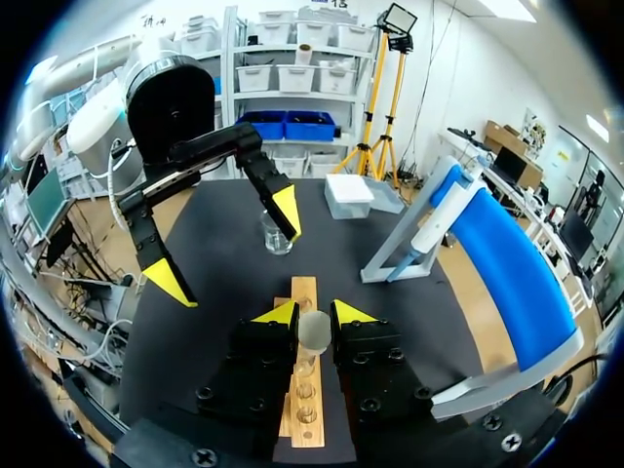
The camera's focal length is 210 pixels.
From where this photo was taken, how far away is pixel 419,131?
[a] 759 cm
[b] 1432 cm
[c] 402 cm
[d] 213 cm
[d]
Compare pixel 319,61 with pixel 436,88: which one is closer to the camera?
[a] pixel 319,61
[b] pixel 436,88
[a]
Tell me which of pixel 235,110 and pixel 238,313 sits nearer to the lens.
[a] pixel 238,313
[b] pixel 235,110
[a]
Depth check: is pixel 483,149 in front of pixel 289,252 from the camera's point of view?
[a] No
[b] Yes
[a]
